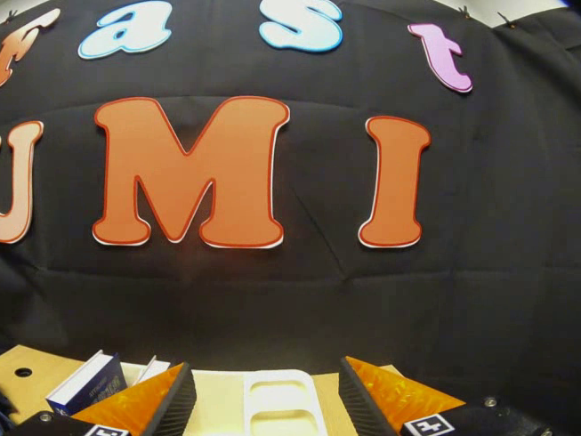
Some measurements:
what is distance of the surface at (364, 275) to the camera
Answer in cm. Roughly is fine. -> About 55 centimeters.
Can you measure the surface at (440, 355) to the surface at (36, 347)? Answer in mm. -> About 1081 millimeters.
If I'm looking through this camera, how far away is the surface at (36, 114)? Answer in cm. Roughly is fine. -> About 39 centimeters.
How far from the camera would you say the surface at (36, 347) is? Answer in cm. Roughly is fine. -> About 45 centimeters.
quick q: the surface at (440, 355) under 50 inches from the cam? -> Yes.
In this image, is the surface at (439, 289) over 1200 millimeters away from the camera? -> No.
